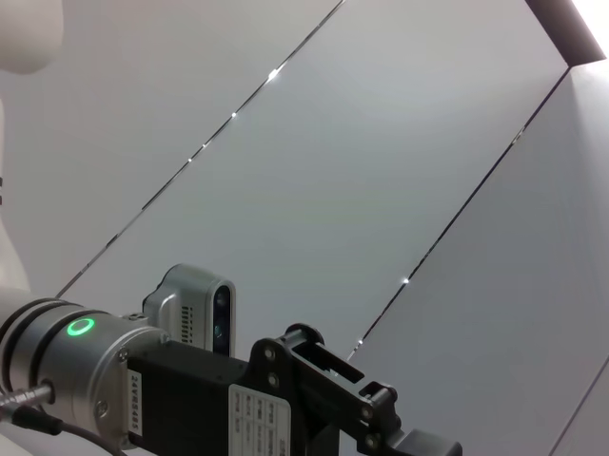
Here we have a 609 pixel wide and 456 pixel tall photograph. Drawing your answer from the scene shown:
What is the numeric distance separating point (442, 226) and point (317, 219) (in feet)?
0.79

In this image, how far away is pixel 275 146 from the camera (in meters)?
0.84

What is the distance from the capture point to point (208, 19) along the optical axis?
786 millimetres

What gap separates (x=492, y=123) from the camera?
1.01 meters

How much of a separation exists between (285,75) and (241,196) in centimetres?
18.9

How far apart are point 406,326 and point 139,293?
397 millimetres

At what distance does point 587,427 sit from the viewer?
58.4 cm

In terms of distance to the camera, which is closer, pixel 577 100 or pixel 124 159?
pixel 124 159

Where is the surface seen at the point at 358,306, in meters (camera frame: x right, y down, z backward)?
(0.076, 0.124, -0.921)

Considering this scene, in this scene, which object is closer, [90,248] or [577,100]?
[90,248]

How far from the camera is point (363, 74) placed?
2.944 feet

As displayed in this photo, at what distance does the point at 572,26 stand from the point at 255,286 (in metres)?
2.19

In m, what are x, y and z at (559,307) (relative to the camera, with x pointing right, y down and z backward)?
(0.305, 0.096, -0.715)

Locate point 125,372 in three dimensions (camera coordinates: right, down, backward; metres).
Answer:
(-0.099, 0.077, -0.309)

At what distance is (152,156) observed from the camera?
0.77 m

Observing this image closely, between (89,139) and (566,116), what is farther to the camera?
(566,116)

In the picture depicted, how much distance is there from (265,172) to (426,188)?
0.941 feet

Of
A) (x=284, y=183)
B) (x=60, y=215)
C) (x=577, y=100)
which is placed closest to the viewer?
(x=60, y=215)

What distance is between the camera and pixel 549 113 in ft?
3.40

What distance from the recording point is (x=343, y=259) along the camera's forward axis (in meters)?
0.90

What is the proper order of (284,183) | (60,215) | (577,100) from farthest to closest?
(577,100) → (284,183) → (60,215)

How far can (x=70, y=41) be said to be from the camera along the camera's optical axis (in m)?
0.71

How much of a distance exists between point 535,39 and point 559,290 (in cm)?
52.6
